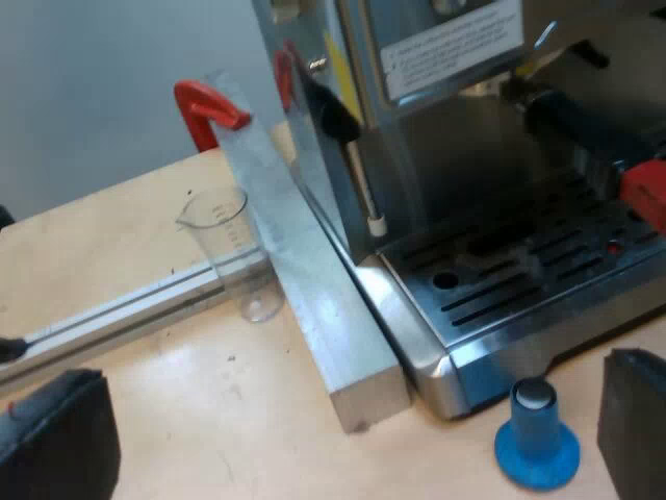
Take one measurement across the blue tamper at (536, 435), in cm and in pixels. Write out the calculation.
Real span ~ 4.8 cm
Edges: (494, 455), (563, 423)
Span in the image = sqrt((563 - 494)**2 + (455 - 423)**2) = 76 px
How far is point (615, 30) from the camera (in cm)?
45.2
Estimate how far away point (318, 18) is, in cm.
30.2
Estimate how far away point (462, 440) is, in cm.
41.7
